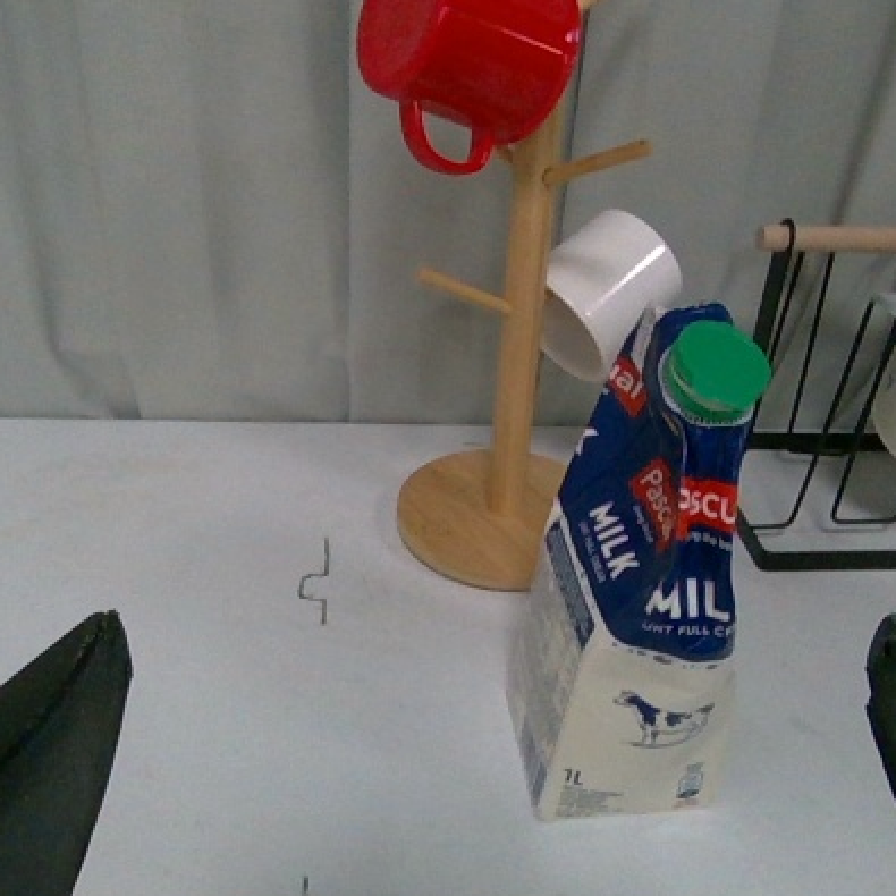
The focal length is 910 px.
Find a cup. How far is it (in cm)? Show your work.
Position in the image: (468, 32)
Opposite edges: (358, 22), (559, 94)
Size in pixels = √((559 − 358)² + (94 − 22)²) = 214 px
Physical size ≈ 9.0 cm
Distance = focal length × physical size / size in pixels = 910 × 9.0 / 214 = 38.3 cm
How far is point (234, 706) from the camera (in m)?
0.421
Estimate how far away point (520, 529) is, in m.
0.520
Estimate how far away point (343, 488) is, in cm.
57.5
